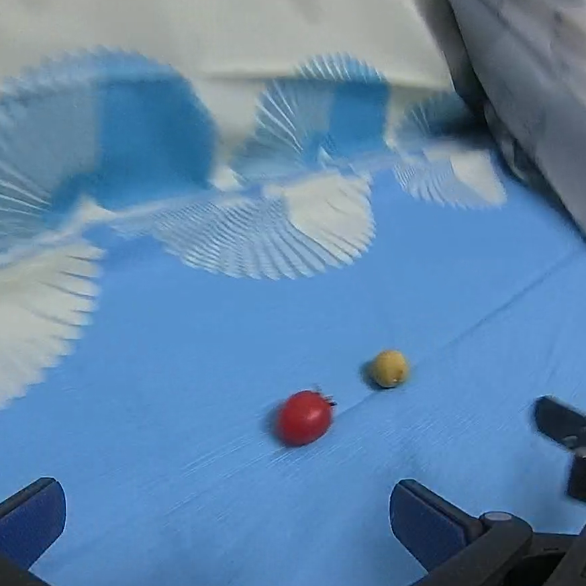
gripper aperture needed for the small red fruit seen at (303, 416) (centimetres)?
2.9cm

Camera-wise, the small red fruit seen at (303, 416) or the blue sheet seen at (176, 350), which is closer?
The small red fruit

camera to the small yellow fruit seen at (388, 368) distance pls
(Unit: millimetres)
327mm

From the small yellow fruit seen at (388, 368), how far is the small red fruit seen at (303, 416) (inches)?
3.2in

